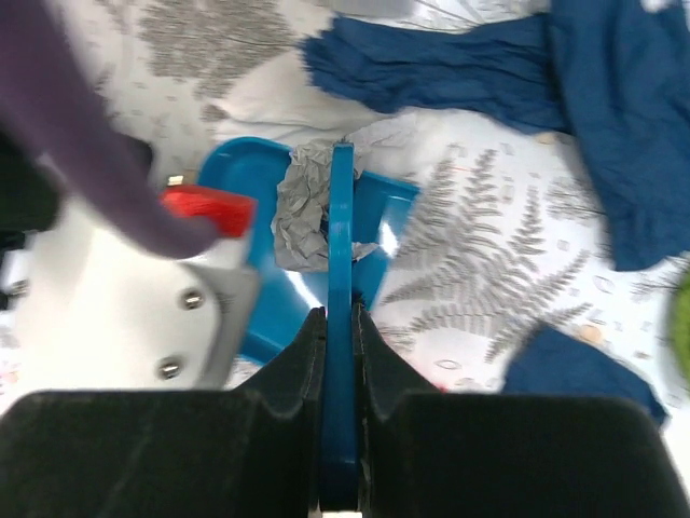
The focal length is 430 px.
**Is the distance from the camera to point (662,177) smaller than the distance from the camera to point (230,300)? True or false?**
false

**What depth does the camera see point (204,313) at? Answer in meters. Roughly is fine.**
0.11 m

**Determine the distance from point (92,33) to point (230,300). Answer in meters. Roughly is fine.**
0.23 m

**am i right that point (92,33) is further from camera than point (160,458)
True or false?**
true

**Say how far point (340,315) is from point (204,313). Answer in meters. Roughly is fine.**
0.04 m

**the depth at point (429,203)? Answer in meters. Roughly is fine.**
0.23 m

